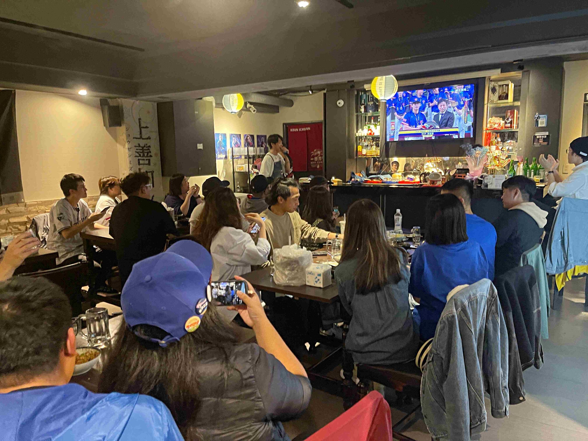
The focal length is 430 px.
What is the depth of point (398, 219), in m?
4.277
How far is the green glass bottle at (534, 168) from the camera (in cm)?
660.9
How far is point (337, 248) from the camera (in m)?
3.148
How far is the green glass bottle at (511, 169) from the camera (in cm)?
685.2
